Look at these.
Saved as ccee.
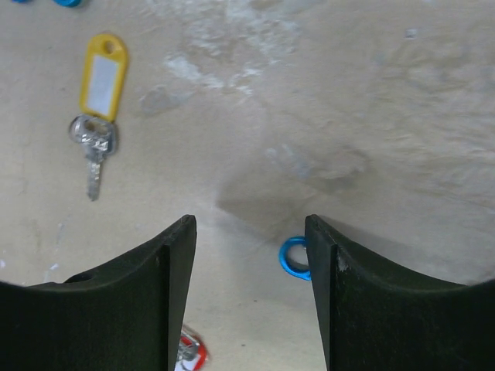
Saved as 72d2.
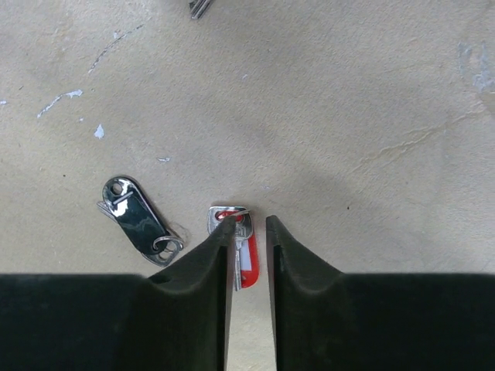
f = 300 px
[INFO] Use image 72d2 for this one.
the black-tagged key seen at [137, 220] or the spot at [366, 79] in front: the spot at [366, 79]
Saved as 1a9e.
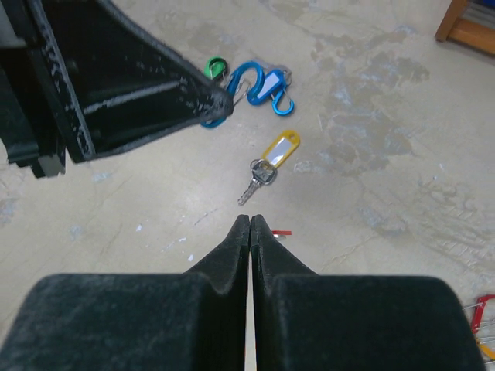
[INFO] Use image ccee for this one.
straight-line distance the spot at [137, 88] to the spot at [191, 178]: 56 millimetres
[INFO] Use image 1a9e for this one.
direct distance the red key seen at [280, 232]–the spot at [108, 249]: 195 millimetres
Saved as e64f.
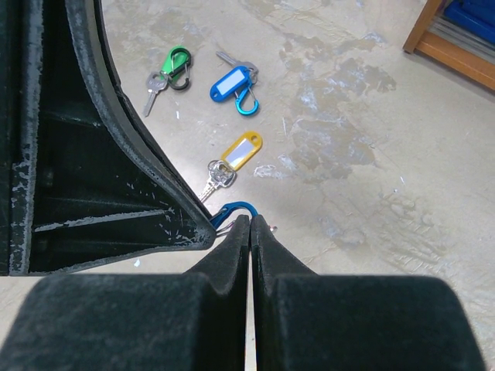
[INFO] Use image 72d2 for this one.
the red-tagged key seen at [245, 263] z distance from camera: 171 millimetres
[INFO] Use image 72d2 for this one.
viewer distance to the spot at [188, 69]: 143 millimetres
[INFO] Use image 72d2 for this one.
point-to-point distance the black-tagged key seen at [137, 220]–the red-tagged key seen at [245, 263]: 65 millimetres
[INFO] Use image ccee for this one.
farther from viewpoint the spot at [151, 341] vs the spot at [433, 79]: the spot at [433, 79]
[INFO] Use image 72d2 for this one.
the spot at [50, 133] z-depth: 161 millimetres
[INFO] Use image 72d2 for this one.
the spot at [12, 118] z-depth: 160 millimetres
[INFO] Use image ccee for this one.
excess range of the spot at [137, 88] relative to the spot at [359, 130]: 26 millimetres
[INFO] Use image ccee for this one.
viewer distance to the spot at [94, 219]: 194 millimetres
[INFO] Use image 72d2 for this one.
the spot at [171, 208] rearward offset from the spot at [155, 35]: 28 millimetres
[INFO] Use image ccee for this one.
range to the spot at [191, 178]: 166 millimetres
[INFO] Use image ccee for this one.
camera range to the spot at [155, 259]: 90 millimetres
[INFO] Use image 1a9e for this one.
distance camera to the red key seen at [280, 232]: 301 millimetres
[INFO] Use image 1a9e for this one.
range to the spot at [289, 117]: 332 millimetres
